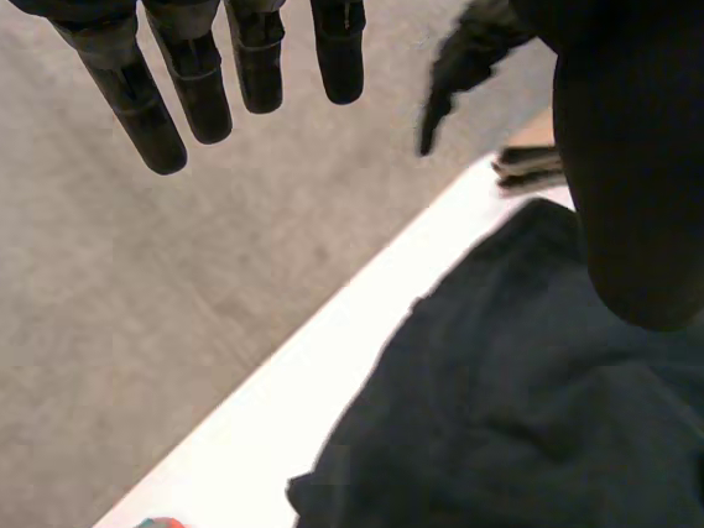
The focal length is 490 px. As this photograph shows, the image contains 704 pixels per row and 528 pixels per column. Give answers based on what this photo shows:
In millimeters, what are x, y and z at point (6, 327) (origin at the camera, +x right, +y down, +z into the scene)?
(-444, 81, 618)

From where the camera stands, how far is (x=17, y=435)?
0.619 m

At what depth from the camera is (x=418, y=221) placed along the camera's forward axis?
3.058 feet

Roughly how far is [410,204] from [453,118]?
0.730ft

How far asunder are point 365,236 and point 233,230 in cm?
25.0

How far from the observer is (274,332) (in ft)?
2.645

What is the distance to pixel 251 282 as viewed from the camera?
78.9 cm

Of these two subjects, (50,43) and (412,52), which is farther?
(412,52)

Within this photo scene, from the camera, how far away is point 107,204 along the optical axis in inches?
26.96

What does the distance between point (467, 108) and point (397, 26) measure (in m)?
0.223

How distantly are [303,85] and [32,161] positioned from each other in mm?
435

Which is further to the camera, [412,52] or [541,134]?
[412,52]

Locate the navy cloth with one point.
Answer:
[511,440]

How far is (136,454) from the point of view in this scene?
690 mm

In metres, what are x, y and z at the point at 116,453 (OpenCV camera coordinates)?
(-0.332, 0.268, 0.677)

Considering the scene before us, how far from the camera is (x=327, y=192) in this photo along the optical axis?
86.7 cm

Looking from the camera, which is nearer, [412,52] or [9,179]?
[9,179]

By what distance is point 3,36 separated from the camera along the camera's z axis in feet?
2.061
